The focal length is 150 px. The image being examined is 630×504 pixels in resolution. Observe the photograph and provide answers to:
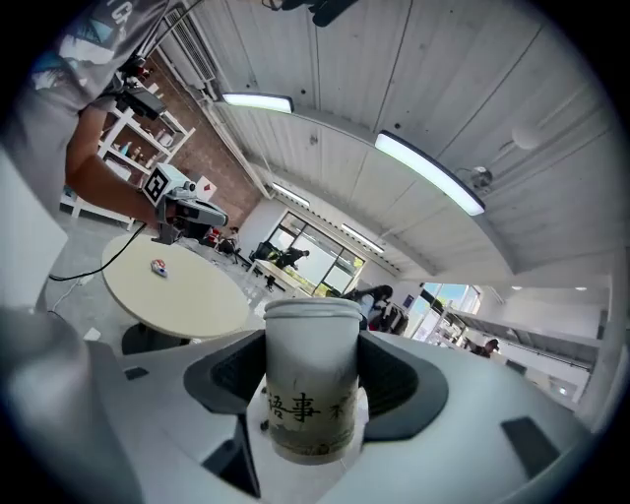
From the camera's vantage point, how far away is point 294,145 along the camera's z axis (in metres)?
2.412

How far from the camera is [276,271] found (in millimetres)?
3429

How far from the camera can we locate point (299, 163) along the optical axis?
9.632 feet

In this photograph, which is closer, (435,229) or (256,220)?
(435,229)

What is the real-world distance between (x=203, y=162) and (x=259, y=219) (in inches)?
119.20

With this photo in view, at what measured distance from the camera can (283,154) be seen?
2876 millimetres

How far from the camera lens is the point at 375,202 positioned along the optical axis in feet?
8.665

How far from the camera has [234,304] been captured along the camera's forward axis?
1015 millimetres

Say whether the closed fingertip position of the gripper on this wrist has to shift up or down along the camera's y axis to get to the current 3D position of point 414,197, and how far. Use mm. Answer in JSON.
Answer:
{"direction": "up", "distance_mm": 982}

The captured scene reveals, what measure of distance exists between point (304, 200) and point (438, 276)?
13.161ft

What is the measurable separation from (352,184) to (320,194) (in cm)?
110.8

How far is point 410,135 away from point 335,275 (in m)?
4.840

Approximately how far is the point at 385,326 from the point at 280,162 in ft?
20.776

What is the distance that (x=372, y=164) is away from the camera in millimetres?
1876

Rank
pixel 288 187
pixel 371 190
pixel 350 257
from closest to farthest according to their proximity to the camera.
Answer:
pixel 371 190 → pixel 288 187 → pixel 350 257

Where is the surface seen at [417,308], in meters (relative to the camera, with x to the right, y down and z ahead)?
(4.385, 2.038, 5.097)

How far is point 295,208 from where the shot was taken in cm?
563.0

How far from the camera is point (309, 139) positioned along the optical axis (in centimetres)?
208.7

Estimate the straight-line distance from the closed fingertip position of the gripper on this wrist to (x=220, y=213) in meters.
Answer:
0.294

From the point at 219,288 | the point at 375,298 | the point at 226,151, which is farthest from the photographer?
the point at 226,151

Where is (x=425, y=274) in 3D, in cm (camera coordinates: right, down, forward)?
(326.7, 43.9, 356.2)

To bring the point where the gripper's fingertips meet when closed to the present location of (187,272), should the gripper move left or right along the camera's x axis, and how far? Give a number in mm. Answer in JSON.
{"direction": "left", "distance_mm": 910}

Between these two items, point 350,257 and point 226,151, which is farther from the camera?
point 350,257

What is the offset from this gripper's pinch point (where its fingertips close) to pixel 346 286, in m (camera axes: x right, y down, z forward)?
(1.389, 1.018, 5.338)

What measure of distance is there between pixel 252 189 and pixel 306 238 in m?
2.785

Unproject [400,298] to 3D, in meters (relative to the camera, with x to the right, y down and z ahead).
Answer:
(3.394, 1.517, 5.000)

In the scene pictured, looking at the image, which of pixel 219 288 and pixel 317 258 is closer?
pixel 219 288
